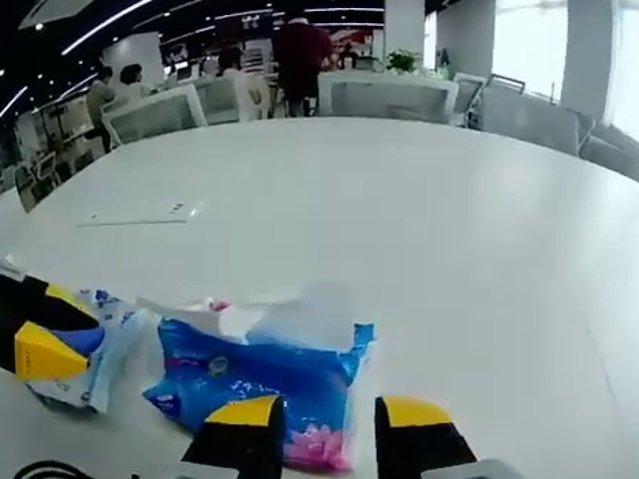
[request] Estimate the distance from the camera to the blue tissue pack near 258,371. In mm, please. No need to be exact.
[reply] 150 mm
[request] How distant is the spot at pixel 179,306 from the white table near 462,251 in mm? No need to be exact.
[reply] 302 mm
[request] Who is nearer to the camera, the white table near 462,251 or the spot at pixel 249,438?
[reply] the spot at pixel 249,438
